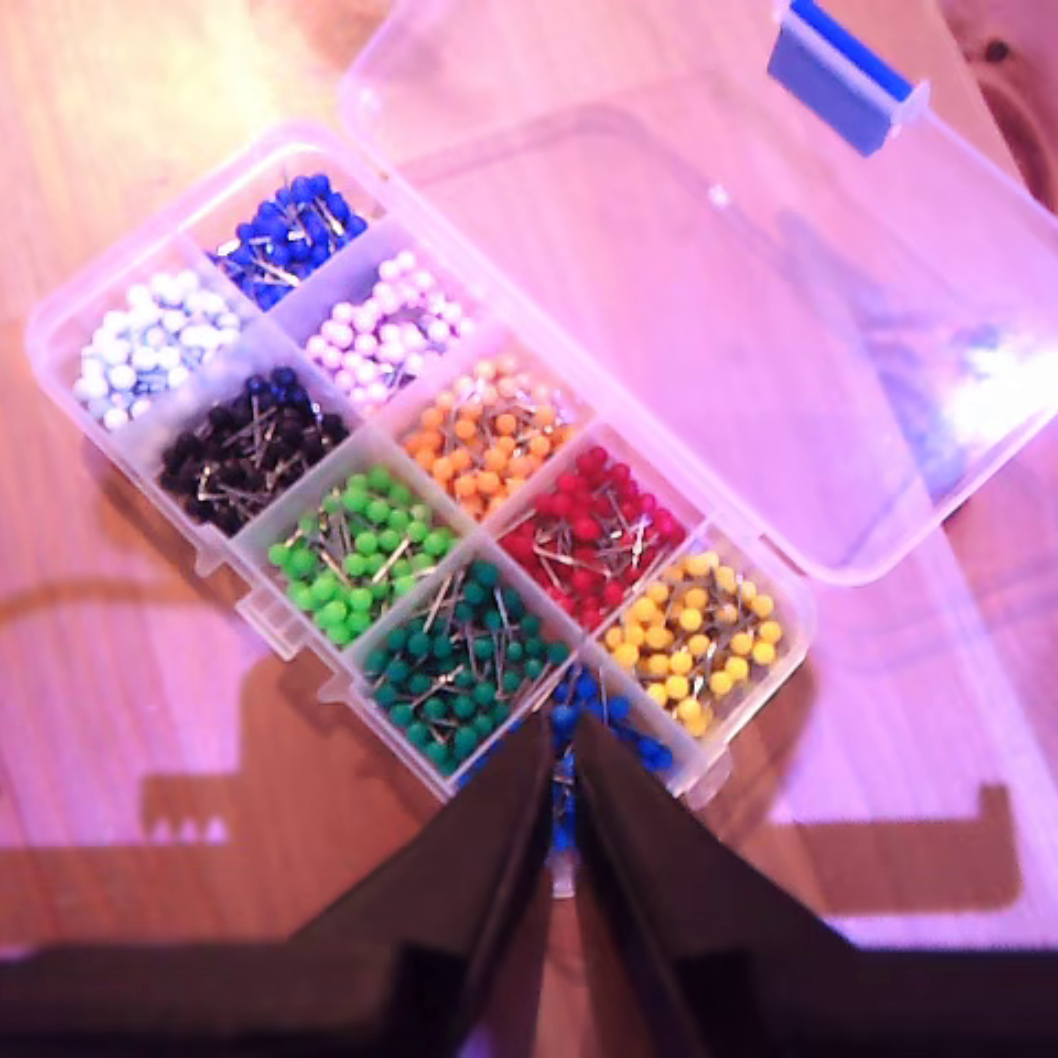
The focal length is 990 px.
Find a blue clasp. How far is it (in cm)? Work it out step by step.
Location: (840, 67)
Opposite edges: (809, 107), (863, 43)
Span in pixels = √((863 - 809)² + (107 - 43)²) = 84 px
Physical span ≈ 1.3 cm
Distance from the camera = focal length · physical span / span in pixels = 990 · 1.3 / 84 = 15.3 cm
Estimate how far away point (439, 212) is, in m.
0.188
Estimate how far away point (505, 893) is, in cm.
8.8
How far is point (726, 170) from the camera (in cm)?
19.8
